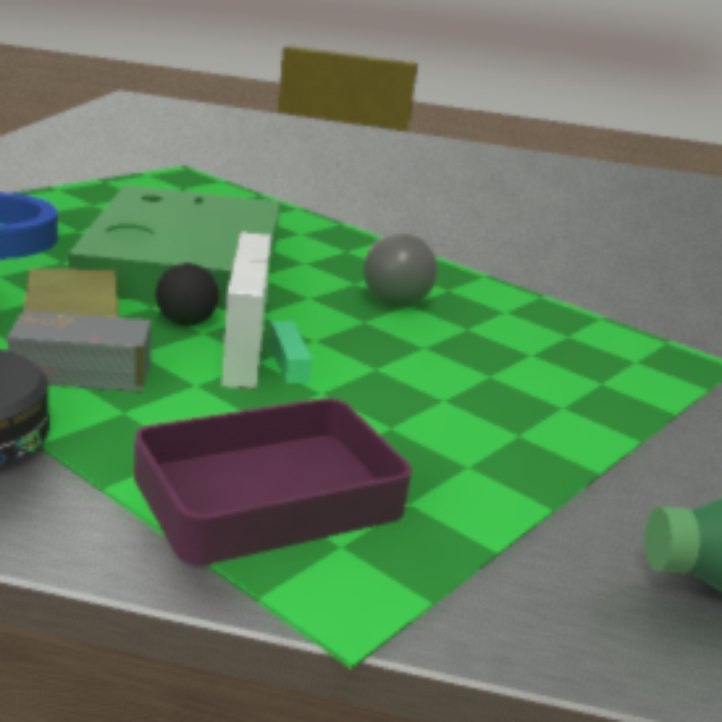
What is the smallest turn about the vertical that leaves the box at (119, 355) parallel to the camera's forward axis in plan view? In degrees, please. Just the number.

82

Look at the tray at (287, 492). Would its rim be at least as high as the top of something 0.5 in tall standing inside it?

Yep.

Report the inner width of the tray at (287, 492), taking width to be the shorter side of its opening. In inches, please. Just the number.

3.1

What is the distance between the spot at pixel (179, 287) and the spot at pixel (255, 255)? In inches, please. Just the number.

2.3

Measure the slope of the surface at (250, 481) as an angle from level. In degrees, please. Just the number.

0

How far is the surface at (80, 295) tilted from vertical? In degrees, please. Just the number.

90

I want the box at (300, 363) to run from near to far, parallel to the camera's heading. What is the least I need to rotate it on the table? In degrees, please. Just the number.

19

